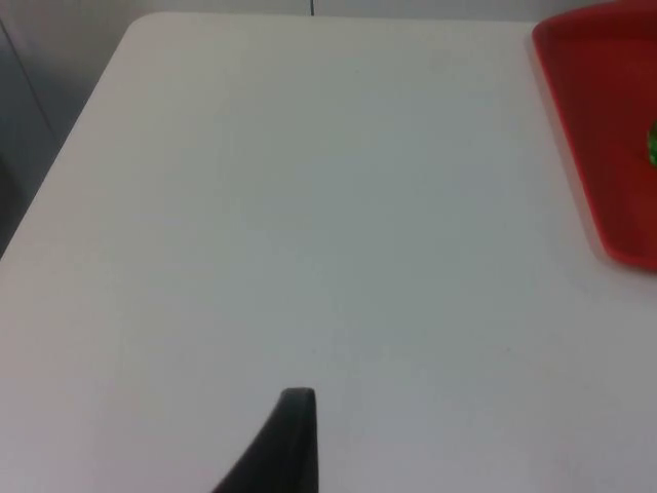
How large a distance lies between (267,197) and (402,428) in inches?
9.39

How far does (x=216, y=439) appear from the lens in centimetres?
40.5

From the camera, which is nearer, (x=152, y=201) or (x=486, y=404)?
(x=486, y=404)

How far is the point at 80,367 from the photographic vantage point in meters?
0.441

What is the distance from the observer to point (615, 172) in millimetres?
562

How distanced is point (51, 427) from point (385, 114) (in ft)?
1.319

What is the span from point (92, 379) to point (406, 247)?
0.253m

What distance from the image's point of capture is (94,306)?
0.475 meters

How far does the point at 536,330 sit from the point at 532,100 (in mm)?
279

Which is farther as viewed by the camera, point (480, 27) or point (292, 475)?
point (480, 27)

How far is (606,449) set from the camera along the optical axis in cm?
39.7

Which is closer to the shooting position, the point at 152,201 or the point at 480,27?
the point at 152,201

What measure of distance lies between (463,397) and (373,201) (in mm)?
194

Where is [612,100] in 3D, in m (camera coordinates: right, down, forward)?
(0.277, -0.156, 0.630)

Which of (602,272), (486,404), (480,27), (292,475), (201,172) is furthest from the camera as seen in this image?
(480,27)

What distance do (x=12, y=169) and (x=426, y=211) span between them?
718 millimetres

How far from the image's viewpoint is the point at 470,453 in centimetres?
39.6

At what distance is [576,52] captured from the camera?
26.93 inches

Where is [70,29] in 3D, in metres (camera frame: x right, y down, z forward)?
(-0.322, -0.281, 0.781)

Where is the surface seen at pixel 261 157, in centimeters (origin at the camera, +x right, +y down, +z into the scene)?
(-6.6, -9.3, 58.3)

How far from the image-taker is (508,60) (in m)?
0.679

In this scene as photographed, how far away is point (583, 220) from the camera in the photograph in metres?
0.523

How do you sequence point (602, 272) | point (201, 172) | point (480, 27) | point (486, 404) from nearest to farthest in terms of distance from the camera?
point (486, 404)
point (602, 272)
point (201, 172)
point (480, 27)
